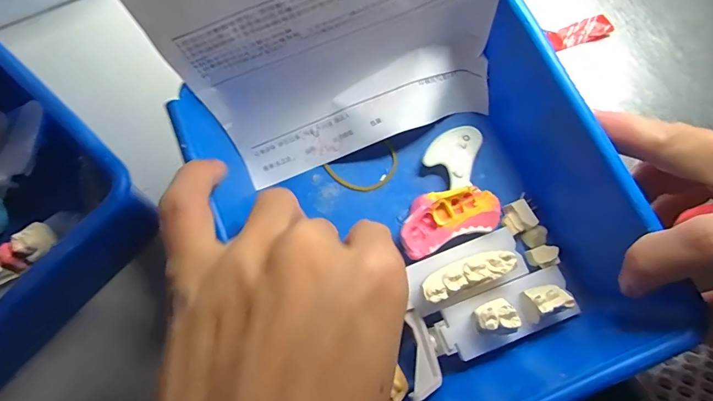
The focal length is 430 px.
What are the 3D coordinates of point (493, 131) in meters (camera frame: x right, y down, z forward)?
(0.074, -0.037, 0.229)

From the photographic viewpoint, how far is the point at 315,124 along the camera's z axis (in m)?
0.229

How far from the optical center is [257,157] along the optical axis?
230mm

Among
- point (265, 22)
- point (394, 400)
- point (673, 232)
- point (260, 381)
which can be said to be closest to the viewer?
point (260, 381)

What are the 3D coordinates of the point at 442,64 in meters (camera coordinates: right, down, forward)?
(0.045, -0.071, 0.223)

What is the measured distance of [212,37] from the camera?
164mm

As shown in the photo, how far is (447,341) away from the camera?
0.200 metres

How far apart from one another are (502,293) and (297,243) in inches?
4.97

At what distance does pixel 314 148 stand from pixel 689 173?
0.540ft

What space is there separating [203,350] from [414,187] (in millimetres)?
142

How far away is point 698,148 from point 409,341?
137 millimetres

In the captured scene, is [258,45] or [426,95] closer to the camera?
[258,45]

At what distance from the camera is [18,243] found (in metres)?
0.203

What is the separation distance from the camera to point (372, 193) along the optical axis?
0.750 ft

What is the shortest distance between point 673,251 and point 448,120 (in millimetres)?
123

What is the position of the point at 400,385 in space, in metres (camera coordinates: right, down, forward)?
(0.020, 0.085, 0.196)

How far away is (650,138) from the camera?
0.161 meters

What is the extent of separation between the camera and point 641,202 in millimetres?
162

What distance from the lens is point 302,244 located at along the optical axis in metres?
0.122

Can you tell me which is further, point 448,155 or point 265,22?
point 448,155

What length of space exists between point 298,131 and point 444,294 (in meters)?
0.113

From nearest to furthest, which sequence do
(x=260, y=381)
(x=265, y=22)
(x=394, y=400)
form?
(x=260, y=381), (x=265, y=22), (x=394, y=400)
